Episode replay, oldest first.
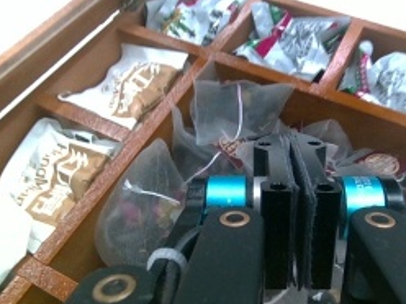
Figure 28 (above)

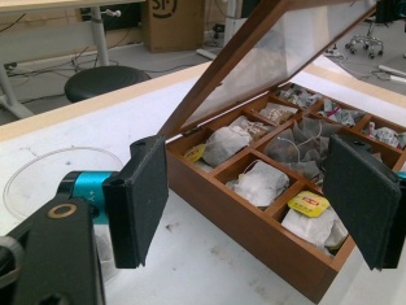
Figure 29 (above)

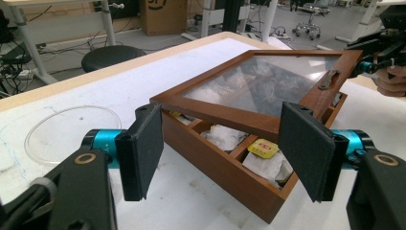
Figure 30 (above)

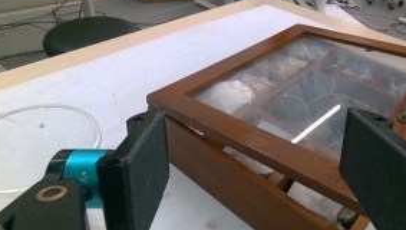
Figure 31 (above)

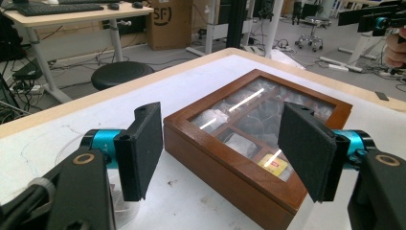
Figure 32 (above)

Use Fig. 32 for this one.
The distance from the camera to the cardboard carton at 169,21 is 261 cm.
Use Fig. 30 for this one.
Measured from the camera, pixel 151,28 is 260 cm away.
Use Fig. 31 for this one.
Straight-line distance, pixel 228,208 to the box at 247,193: 4 cm.
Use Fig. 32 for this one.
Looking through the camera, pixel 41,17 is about 109 cm away.
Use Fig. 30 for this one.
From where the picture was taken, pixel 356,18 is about 403 cm away.
